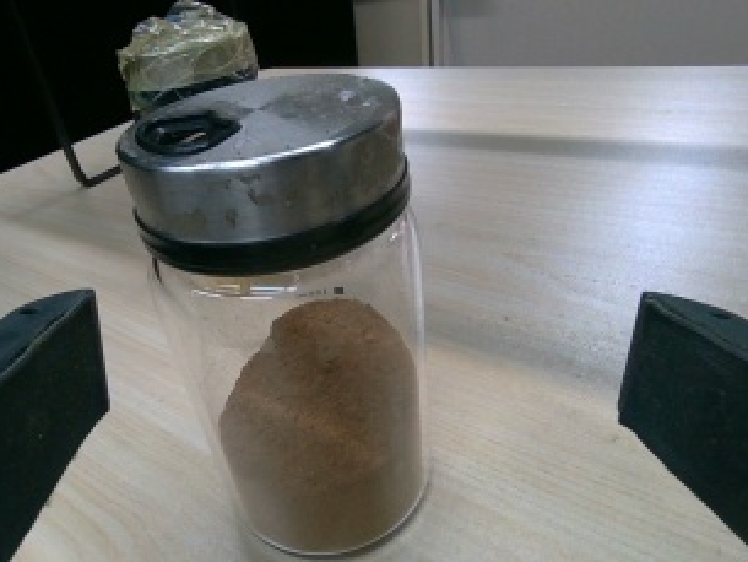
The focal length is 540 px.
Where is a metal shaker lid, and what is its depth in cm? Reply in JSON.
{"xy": [263, 165], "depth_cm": 8.2}
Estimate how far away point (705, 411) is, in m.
0.07
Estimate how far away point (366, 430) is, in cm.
11.7
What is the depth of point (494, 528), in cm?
13.8
